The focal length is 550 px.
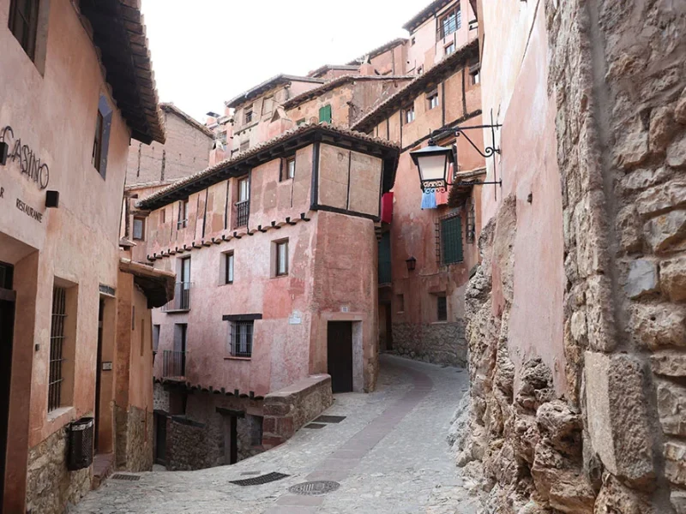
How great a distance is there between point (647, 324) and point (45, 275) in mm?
5683

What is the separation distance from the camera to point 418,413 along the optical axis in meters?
12.3

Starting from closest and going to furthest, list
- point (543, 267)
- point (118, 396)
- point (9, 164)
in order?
point (543, 267) → point (9, 164) → point (118, 396)

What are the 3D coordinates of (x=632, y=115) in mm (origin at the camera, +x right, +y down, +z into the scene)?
(1279, -627, 2420)

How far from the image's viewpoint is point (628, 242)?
7.82 feet

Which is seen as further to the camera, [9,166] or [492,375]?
[492,375]

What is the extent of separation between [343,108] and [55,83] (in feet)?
81.7

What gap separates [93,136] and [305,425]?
294 inches

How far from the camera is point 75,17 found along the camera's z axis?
21.8 ft

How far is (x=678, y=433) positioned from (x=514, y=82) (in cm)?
442

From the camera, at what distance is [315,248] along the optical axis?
15.6m

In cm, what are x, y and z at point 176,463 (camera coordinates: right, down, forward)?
(-595, 739, 1955)

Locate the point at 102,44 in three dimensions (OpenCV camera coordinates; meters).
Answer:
(-3.35, -2.97, 7.62)

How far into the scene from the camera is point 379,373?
59.8 feet

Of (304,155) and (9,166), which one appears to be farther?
(304,155)

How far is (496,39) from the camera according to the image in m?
7.47

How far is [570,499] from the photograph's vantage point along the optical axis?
2881 millimetres

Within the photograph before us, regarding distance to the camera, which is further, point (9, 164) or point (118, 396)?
point (118, 396)

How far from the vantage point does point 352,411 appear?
13.3 meters

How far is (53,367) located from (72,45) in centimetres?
399

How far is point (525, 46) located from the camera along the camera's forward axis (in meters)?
4.94

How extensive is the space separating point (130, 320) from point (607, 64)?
9736mm

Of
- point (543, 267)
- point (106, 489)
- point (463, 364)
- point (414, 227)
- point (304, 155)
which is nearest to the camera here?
point (543, 267)
